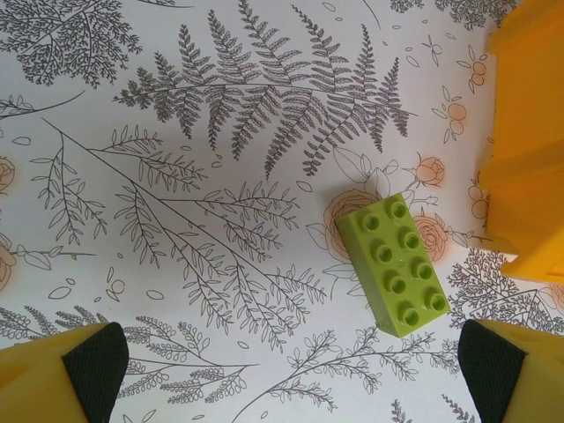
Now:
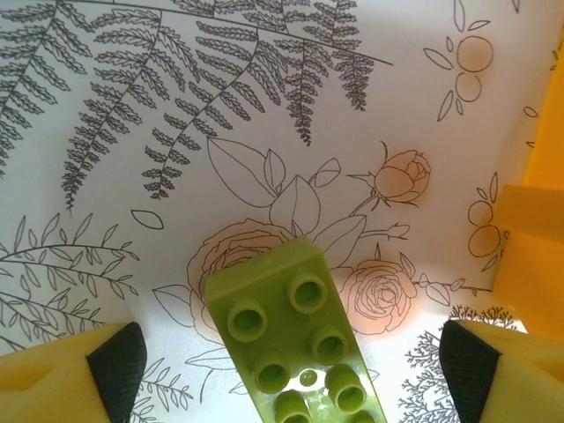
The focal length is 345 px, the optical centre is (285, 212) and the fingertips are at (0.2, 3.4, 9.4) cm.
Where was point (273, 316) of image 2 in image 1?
[381, 223]
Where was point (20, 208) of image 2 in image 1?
[244, 177]
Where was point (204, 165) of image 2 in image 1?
[331, 160]
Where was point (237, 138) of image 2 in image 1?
[347, 148]
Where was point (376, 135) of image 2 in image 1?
[414, 149]
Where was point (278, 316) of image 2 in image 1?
[385, 222]
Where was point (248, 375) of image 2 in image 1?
[370, 257]
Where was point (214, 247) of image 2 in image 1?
[337, 203]
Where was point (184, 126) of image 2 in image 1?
[322, 141]
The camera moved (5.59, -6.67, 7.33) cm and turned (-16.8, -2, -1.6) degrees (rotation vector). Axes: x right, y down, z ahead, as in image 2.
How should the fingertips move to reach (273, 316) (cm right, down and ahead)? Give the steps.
In image 1: (381, 223)
Lens distortion: small
Without the rotation = (381, 223) rotated by (16.8, 2, 1.6) degrees = (399, 122)
Disparity in y = 122 - 316 = -194 px
Pixels from centre = 122 - 212 = -90 px
Depth = (focal length * move down - pixels from centre * move ahead) / disparity = (345 * (-6.67) - (-90) * 7.33) / (-194) = (-2301.15 - (-659.7)) / (-194) = -1641.45 / (-194) = 8.5 cm
Right of the camera = (x - centre x) * depth / focal length = (273 - 285) * 8.5 / 345 = -0.3 cm
Down from the camera = (y - centre y) * depth / focal length = (316 - 212) * 8.5 / 345 = 2.6 cm
Offset = (right, down, depth) - fingertips = (-0.3, 2.6, 8.5) - (0.2, 3.4, 9.4) = (-0.5, -0.8, -0.9) cm
Between the fingers? maybe
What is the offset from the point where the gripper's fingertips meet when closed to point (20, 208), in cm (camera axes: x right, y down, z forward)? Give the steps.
In image 1: (244, 177)
Lens distortion: small
Without the rotation = (244, 177) rotated by (16.8, 2, 1.6) degrees = (256, 68)
Disparity in x = 256 - 20 = 236 px
Pixels from centre = 256 - 285 = -29 px
Depth = (focal length * move right - pixels from centre * move ahead) / disparity = (345 * 5.59 - (-29) * 7.33) / 236 = (1928.55 - (-212.57)) / 236 = 2141.12 / 236 = 9.1 cm
Right of the camera = (x - centre x) * depth / focal length = (20 - 285) * 9.1 / 345 = -7.0 cm
Down from the camera = (y - centre y) * depth / focal length = (208 - 212) * 9.1 / 345 = -0.1 cm
Offset = (right, down, depth) - fingertips = (-7.0, -0.1, 9.1) - (0.2, 3.4, 9.4) = (-7.2, -3.5, -0.3) cm
Between the fingers? no
